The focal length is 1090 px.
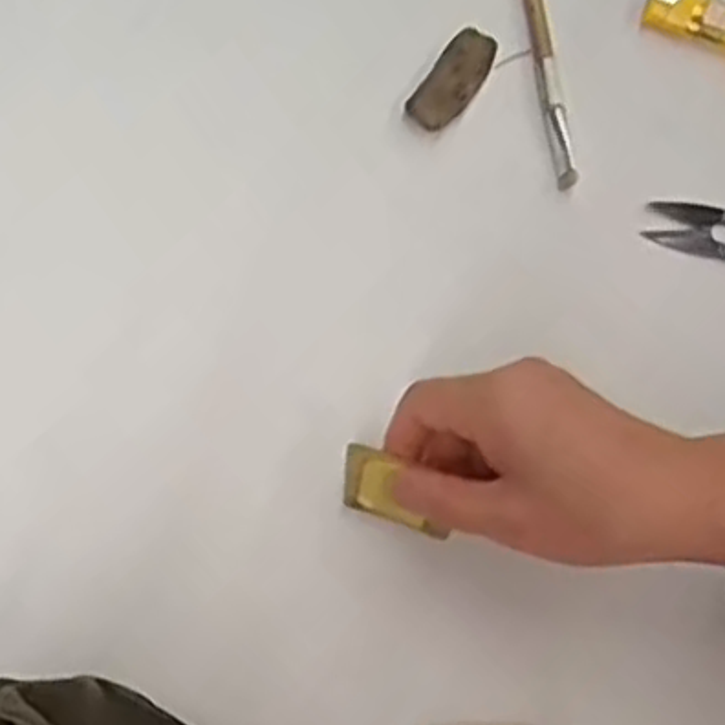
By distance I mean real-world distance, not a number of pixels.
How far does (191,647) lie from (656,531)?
8.02 inches

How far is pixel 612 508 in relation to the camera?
37.6cm

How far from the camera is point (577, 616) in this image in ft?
1.461

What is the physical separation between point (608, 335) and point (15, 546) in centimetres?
27.9

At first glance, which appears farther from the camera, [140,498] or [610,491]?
[140,498]

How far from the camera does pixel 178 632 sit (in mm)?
463

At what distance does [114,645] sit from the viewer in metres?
0.463

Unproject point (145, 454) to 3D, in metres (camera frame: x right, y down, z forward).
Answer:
(-0.092, 0.039, 0.469)

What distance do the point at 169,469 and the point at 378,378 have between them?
0.097 m

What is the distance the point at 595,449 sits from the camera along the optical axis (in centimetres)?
38.0

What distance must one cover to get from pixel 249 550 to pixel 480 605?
9.9 cm

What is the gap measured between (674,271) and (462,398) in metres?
0.143

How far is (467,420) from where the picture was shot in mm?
405

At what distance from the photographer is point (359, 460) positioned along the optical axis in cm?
44.0

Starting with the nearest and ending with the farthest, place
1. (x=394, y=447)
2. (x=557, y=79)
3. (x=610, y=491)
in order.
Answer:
(x=610, y=491) < (x=394, y=447) < (x=557, y=79)

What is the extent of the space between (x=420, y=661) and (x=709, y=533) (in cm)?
13.9

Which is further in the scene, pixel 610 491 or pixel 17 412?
pixel 17 412

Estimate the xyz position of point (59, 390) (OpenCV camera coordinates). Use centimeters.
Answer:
(-13.0, 1.2, 47.3)

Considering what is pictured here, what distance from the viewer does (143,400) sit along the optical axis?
1.541 ft

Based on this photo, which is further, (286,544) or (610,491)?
(286,544)

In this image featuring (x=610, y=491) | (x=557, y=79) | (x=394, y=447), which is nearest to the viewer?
(x=610, y=491)

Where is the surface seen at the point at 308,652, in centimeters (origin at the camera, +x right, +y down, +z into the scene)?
(-2.2, 12.1, 45.8)

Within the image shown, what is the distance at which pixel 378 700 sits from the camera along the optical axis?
1.476 ft
